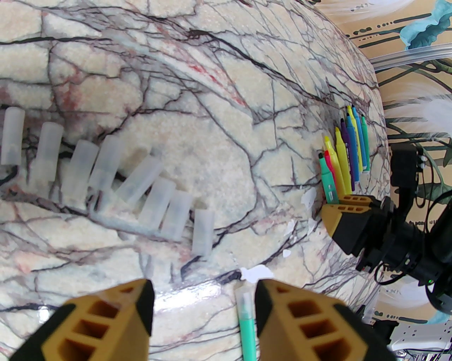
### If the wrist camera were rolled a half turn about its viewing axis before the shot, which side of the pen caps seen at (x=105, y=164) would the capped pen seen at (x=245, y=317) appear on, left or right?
left

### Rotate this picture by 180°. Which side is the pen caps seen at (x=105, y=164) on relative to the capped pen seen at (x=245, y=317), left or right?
right

